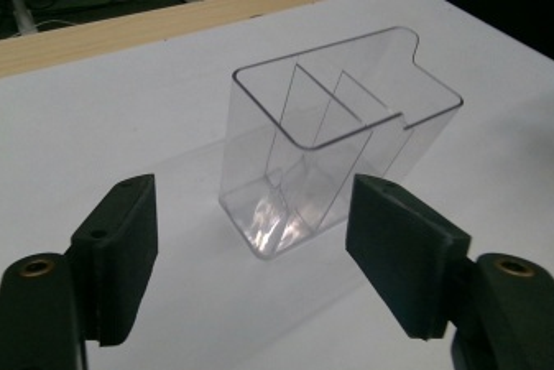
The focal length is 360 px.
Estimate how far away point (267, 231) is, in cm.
20.8
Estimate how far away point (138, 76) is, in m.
0.324
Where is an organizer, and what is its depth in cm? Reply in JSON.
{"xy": [329, 155], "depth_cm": 15.8}
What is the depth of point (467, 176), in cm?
29.1
